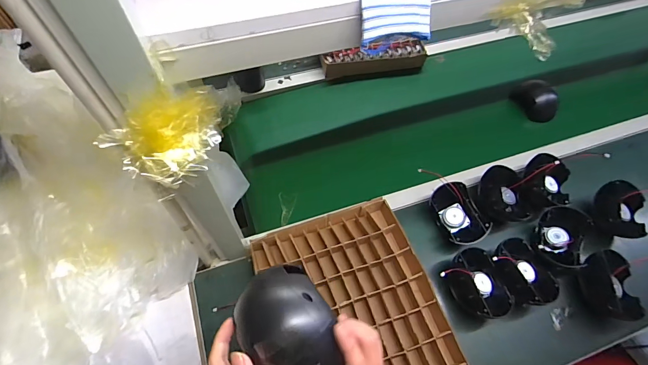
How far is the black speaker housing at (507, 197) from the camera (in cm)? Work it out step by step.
Edges: (503, 165), (503, 221)
Real size ≈ 12.6 cm
Apparent size = 221 − 165 = 56 px
Focal length ≈ 340 px
Depth = focal length × real size ÷ apparent size = 340 × 12.6 ÷ 56 = 76.5 cm
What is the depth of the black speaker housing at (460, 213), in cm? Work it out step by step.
Edges: (438, 186), (477, 241)
Real size ≈ 14.7 cm
Apparent size = √((477 − 438)² + (241 − 186)²) = 67 px
Depth = focal length × real size ÷ apparent size = 340 × 14.7 ÷ 67 = 74.6 cm
